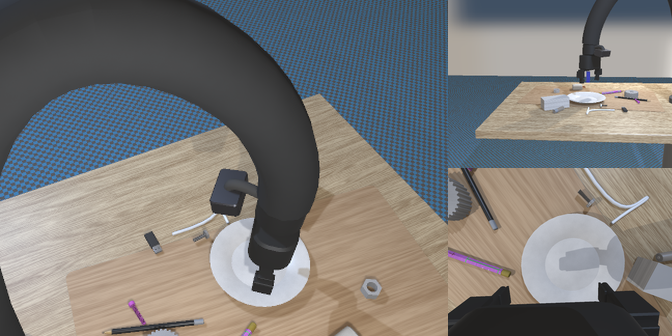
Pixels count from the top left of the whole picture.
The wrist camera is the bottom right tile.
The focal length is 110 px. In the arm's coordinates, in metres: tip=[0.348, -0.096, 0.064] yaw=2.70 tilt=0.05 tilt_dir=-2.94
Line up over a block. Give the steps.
Block: at (652, 278)
Going straight down, the gripper lands at: (555, 270)
Error right in the picture ≈ 0.129 m
Error up in the picture ≈ -0.006 m
Picture right, in the arm's axes = (cos(yaw), sin(yaw)) = (cos(2.70), sin(2.70)) = (-0.904, 0.427)
Picture up, in the arm's axes = (-sin(yaw), cos(yaw)) = (-0.427, -0.904)
Move = error right × picture right + error up × picture up = 0.129 × (-0.904, 0.427) + (-0.006) × (-0.427, -0.904) = (-0.114, 0.061) m
Goal = tip + move = (0.348, -0.096) + (-0.114, 0.061) = (0.234, -0.035) m
Distance to move = √((-0.114)² + 0.061²) = 0.129 m
Lined up before the move (within 0.02 m)? 0.129 ≥ 0.02, so no
